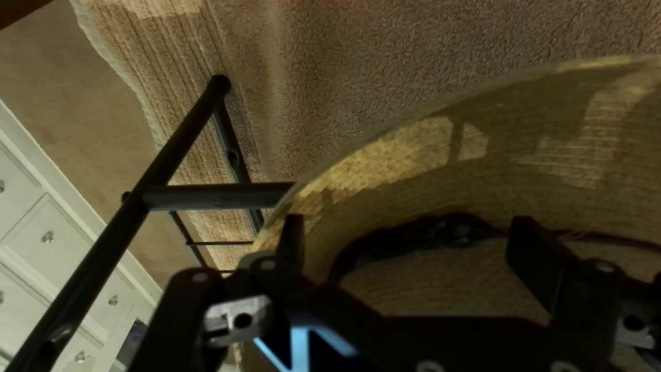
the point at (394, 89) or the point at (153, 220) farther away	point at (153, 220)
farther item, the point at (10, 20) vs the point at (63, 230)	point at (63, 230)
direct distance the point at (394, 89)–the point at (63, 230) (m)	1.69
the point at (47, 117) distance from viewpoint (m)	1.34
the point at (197, 36) camera depth (m)	0.29
viewer distance to the point at (15, 276) (m)	1.33
